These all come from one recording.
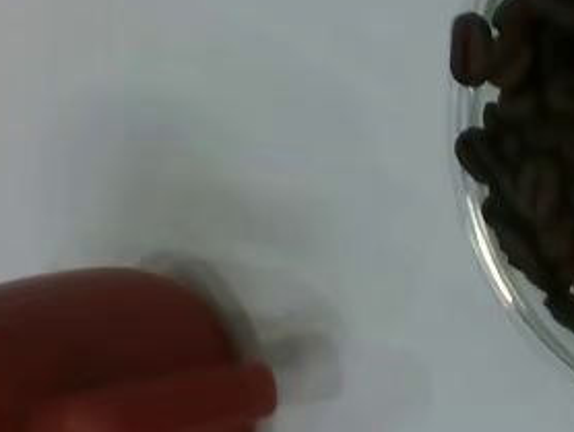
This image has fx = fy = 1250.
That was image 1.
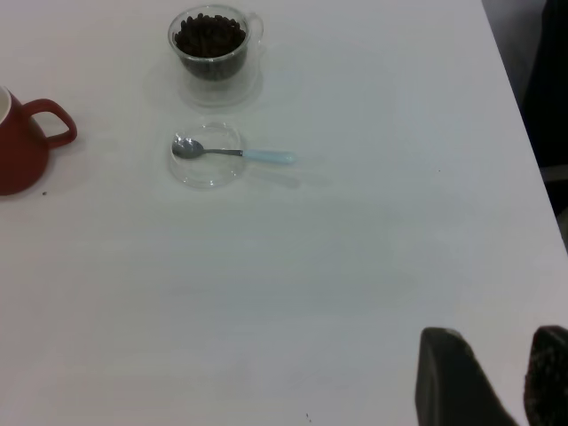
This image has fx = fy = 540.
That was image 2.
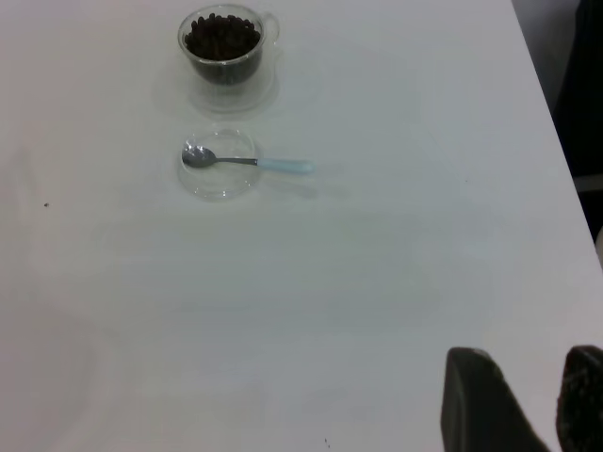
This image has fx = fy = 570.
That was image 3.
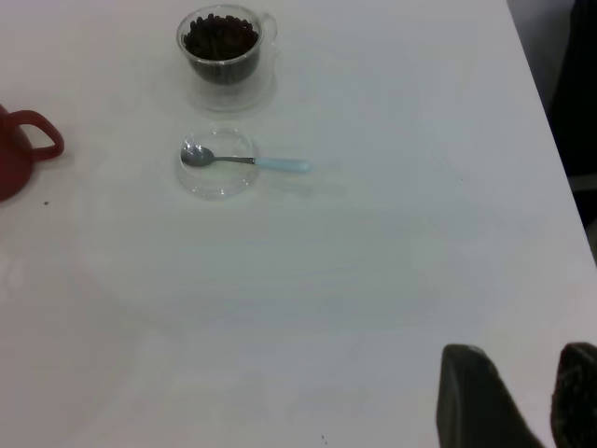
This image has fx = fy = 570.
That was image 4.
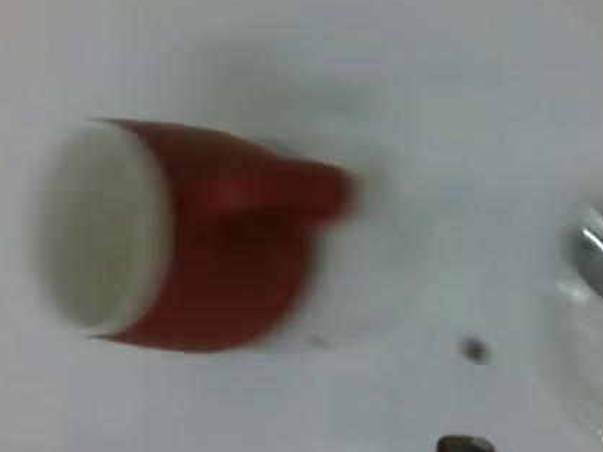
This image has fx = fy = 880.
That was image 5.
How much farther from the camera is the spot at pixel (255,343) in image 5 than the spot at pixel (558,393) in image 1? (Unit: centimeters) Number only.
10.6
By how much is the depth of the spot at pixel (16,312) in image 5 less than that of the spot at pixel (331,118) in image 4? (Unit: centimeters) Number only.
9.7
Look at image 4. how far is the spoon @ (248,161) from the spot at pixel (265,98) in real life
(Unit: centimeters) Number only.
9.0
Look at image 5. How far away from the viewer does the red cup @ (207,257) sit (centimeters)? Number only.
32.3
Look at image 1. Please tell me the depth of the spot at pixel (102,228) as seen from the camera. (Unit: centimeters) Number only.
44.4
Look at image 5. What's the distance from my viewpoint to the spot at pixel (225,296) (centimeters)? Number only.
33.6
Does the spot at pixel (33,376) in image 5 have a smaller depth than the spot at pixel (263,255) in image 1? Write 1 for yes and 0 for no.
0
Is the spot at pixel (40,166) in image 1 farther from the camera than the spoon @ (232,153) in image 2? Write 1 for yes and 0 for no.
0
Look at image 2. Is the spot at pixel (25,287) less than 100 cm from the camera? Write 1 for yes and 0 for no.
1
